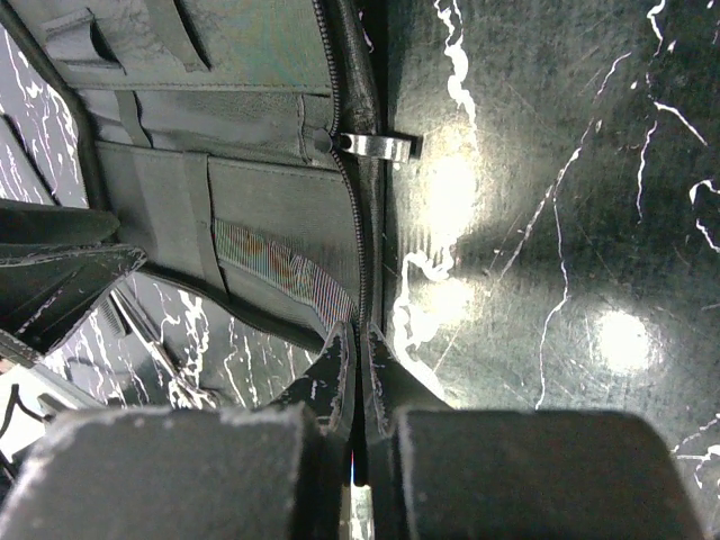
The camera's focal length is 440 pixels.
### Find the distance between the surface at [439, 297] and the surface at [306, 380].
roughly 10.0cm

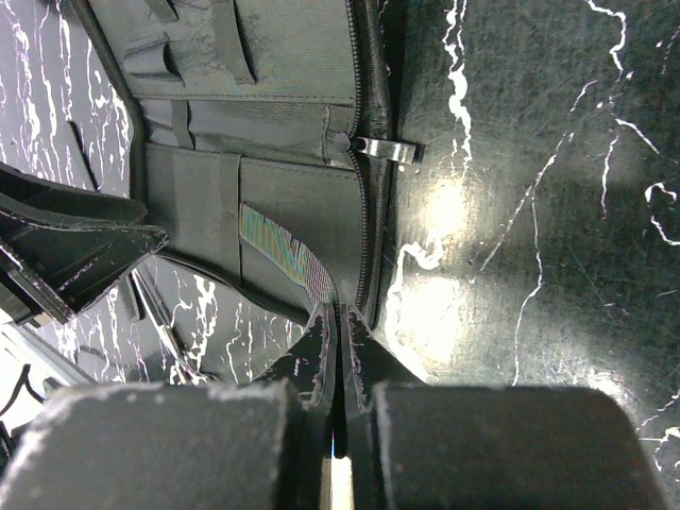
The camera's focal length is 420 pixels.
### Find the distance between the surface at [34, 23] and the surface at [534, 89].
roughly 48.1cm

